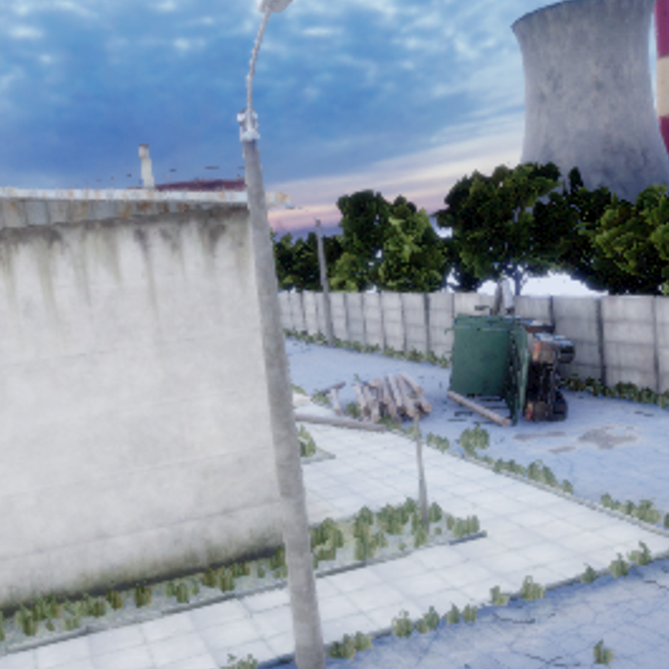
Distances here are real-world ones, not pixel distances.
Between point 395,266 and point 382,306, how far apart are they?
2.66 m

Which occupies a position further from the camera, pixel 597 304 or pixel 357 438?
pixel 597 304

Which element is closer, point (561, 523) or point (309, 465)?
point (561, 523)

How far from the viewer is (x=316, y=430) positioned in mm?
31218

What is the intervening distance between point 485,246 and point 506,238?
117 cm

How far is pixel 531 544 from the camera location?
58.4ft

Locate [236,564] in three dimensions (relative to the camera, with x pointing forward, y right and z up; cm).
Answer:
(1737, -219, -509)

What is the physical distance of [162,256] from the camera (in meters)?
17.1

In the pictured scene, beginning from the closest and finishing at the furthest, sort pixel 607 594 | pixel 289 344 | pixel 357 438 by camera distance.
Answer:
1. pixel 607 594
2. pixel 357 438
3. pixel 289 344

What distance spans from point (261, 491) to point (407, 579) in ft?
12.8

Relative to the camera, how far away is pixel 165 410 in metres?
17.3

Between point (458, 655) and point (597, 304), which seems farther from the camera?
point (597, 304)

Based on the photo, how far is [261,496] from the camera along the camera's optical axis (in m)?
18.2

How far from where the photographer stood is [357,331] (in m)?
56.3

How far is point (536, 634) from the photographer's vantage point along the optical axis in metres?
13.7

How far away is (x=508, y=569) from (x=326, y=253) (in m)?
44.9

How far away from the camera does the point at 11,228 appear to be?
1593 centimetres

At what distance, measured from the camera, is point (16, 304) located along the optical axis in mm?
16022

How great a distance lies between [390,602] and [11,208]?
35.4 ft

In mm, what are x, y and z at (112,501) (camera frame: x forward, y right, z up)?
(16943, -4822, -3633)

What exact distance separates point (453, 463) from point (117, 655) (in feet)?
43.2

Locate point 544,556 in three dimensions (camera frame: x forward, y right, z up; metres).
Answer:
(17.05, 4.36, -4.72)

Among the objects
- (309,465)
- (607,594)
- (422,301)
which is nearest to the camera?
(607,594)
